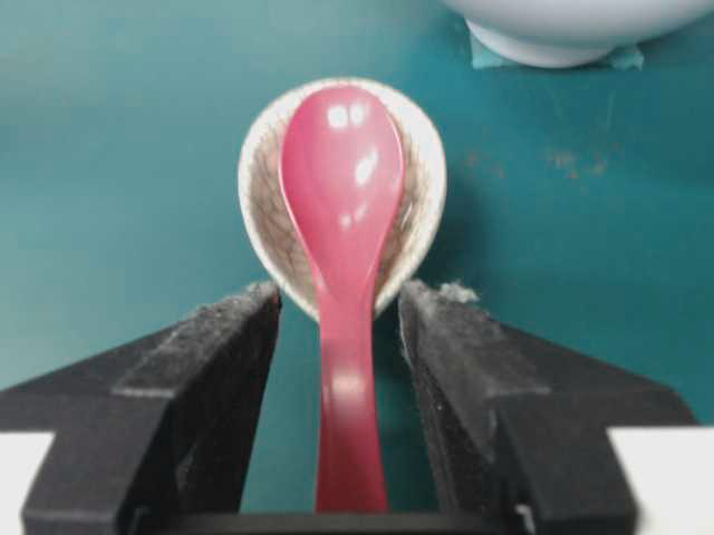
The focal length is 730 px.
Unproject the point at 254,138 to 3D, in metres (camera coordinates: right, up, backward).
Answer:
(-0.031, 0.044, -0.230)

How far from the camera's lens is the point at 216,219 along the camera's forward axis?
0.246 m

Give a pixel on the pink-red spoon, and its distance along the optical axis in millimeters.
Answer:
[345,222], 222 millimeters

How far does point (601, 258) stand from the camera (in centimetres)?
23.9

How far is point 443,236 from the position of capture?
0.797 ft

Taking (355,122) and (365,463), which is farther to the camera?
(355,122)

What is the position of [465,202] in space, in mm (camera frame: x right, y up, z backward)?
(39, 26, -251)

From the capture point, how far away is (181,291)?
0.230m

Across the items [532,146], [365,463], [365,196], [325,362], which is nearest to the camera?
[365,463]

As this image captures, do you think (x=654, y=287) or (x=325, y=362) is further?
(x=654, y=287)

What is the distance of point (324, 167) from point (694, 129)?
14.4 centimetres

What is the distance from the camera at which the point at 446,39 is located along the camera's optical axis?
29.9cm

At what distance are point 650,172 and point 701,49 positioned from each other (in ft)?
0.249

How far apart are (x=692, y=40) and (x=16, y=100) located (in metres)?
0.272

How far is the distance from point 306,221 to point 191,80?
0.098 meters

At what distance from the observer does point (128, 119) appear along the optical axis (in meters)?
0.271

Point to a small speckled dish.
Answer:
[425,190]

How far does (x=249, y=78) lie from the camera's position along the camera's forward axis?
28.4 cm

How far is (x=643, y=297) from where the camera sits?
0.231 meters
